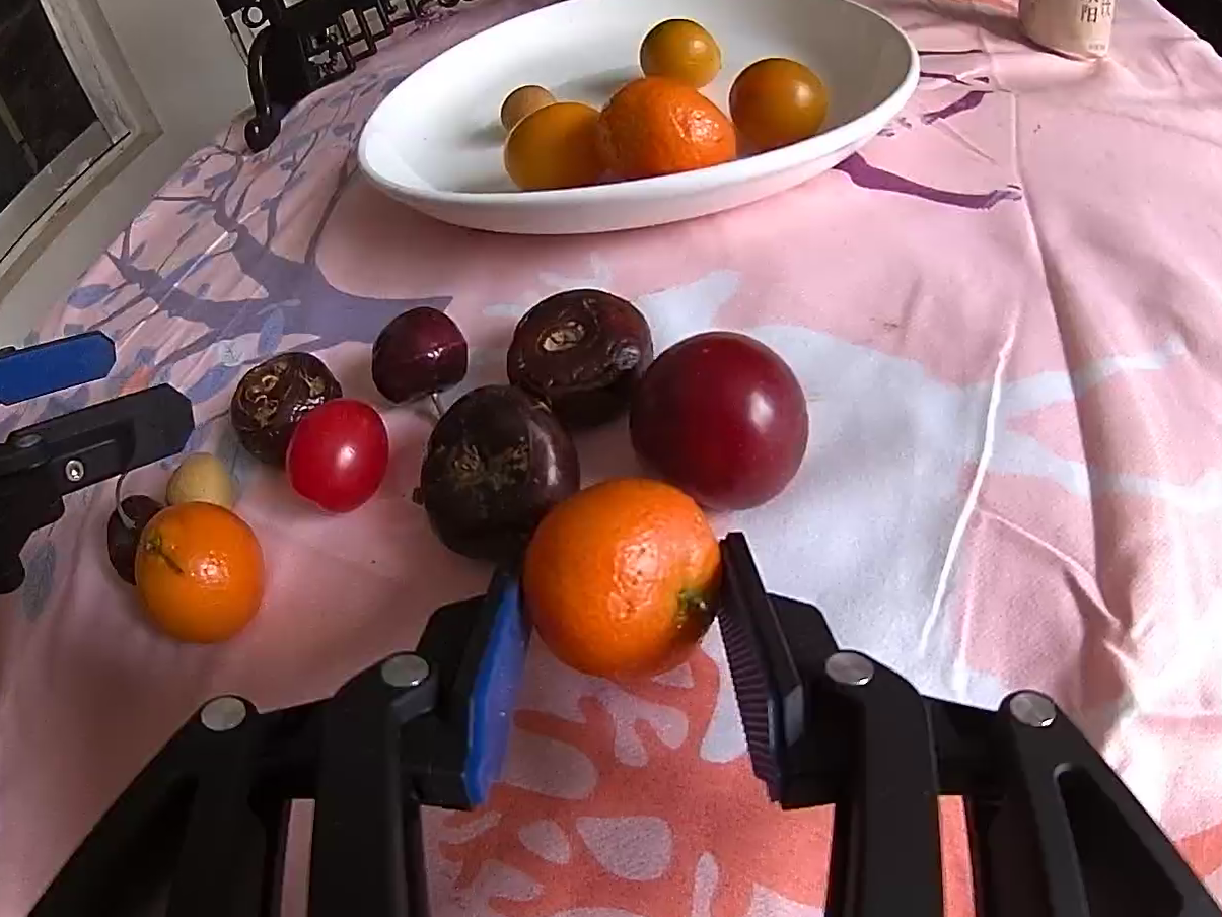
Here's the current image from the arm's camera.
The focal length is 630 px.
If pixels are streamed from the bottom row upward, does the orange seen at (x=623, y=563) arrive before the plum seen at (x=718, y=412)? Answer: Yes.
Using the usual image convention with the origin at the top-left corner, which has a greater row index: the plum seen at (x=718, y=412) or the orange seen at (x=623, y=563)? Answer: The orange.
